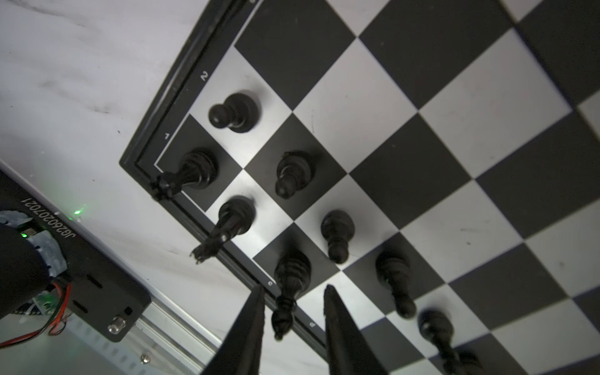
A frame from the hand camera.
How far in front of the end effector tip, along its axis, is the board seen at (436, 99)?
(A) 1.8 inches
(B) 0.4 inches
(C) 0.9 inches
C
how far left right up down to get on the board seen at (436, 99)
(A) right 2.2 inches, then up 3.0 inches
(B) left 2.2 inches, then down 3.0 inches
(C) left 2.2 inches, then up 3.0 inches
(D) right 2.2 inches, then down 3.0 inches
A
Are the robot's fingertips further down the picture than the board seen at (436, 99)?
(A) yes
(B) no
A
